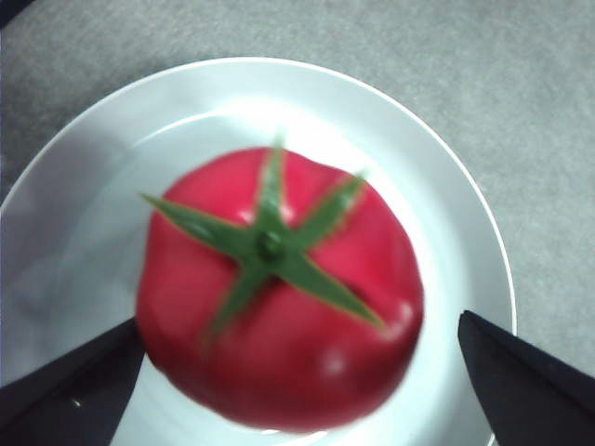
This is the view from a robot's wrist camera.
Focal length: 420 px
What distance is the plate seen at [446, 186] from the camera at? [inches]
6.9

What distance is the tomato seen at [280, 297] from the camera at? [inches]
3.9

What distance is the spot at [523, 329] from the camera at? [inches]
7.3

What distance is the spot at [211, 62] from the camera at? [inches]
6.2

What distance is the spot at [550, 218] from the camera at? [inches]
7.7

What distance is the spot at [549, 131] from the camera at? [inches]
8.0

